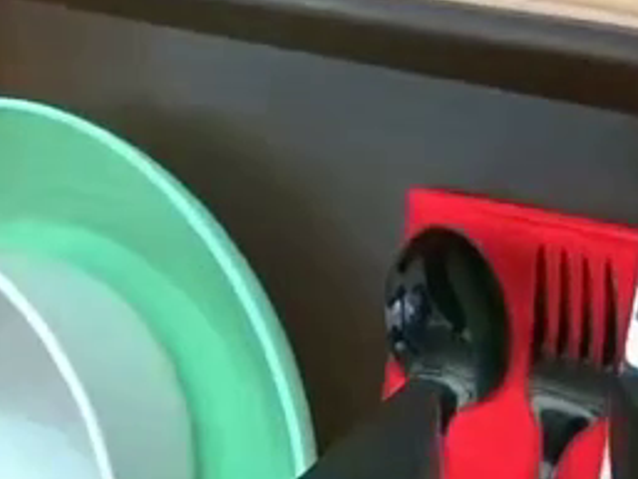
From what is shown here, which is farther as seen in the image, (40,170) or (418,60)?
(40,170)

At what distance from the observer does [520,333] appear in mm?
236

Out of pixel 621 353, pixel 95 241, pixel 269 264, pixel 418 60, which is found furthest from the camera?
pixel 95 241

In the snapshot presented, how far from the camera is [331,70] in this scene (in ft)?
0.877

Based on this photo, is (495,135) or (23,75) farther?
(23,75)

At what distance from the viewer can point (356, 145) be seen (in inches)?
10.50

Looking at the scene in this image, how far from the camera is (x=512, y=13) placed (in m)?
0.228

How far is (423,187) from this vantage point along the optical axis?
255mm

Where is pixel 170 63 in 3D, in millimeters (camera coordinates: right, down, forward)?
(-52, -63, 302)

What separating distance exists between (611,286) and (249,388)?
0.133 metres

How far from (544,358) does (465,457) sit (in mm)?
41

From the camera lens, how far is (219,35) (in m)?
0.289

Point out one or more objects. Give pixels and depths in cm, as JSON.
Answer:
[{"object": "fork", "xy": [564, 306], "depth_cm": 22.8}, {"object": "spoon", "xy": [443, 306], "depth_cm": 23.1}]

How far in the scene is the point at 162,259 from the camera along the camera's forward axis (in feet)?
1.002

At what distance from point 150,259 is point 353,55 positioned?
11.0 cm

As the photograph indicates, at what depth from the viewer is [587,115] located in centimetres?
22.4

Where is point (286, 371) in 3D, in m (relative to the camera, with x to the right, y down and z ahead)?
(-0.009, 0.041, 0.251)

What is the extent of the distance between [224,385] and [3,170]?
0.388 ft
